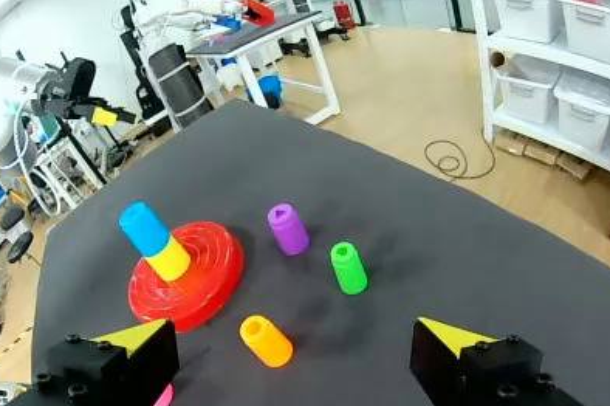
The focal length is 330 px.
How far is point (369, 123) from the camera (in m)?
1.901
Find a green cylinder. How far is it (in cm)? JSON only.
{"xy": [352, 281], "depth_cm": 31.3}
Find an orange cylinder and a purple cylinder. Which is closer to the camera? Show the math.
Orange cylinder: pixel (270, 344), depth ≈ 26.6 cm
Purple cylinder: pixel (284, 220), depth ≈ 36.4 cm
Depths: 26.6 < 36.4
Answer: orange cylinder
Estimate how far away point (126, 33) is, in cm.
201.5
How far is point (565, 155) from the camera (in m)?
1.140
